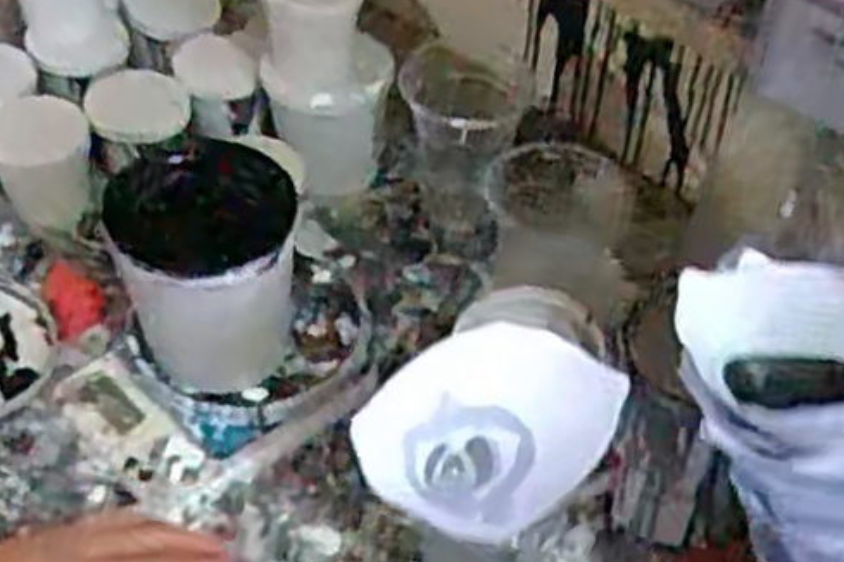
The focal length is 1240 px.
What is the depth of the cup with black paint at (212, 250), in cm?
77.8
